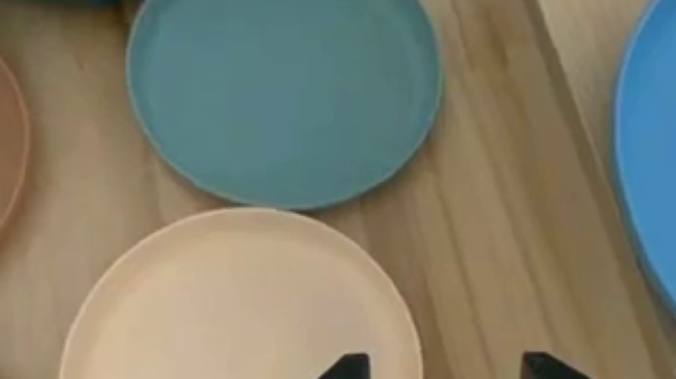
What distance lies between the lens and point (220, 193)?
0.402 m

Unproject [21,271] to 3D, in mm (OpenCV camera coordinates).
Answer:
(-174, 46, 386)

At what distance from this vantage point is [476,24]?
460mm

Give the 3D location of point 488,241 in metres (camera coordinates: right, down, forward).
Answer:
(0.091, 0.032, 0.403)

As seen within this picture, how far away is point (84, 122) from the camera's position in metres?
0.422

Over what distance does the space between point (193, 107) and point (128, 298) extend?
122 millimetres

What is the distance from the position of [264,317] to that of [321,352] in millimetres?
37

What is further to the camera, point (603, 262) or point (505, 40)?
point (505, 40)

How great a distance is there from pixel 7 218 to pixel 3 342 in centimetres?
6.7

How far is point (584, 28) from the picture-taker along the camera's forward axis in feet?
0.926

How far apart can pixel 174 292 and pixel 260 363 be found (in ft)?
0.206

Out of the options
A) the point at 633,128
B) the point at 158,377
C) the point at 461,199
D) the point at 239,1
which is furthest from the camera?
the point at 239,1

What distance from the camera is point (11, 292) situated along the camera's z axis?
0.382m

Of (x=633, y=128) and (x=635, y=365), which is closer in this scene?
(x=633, y=128)

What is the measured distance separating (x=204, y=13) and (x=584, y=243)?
280mm

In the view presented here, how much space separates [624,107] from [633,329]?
0.199 metres

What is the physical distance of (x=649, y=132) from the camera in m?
0.239

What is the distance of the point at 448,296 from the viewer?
0.389 m

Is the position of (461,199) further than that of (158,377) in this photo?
Yes

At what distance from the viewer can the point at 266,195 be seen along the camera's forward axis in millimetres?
410

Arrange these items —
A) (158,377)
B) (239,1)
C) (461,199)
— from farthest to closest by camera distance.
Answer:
(239,1) → (461,199) → (158,377)

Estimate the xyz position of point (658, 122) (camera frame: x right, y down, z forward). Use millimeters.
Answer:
(115, -24, 240)

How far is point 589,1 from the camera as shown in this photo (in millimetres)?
288
